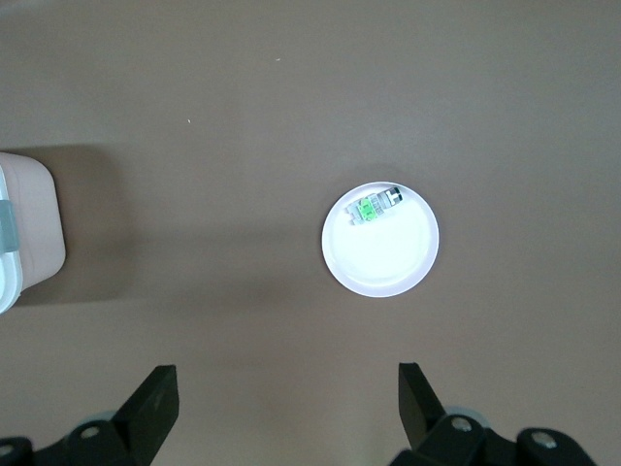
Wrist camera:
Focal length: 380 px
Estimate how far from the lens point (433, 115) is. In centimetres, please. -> 57.8 centimetres.
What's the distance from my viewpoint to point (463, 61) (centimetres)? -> 56.5 centimetres.
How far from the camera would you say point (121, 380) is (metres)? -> 0.655 metres.
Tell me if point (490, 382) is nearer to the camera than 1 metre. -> Yes.
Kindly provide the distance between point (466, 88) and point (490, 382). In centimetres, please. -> 48.9 centimetres.
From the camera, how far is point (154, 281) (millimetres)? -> 627 millimetres.
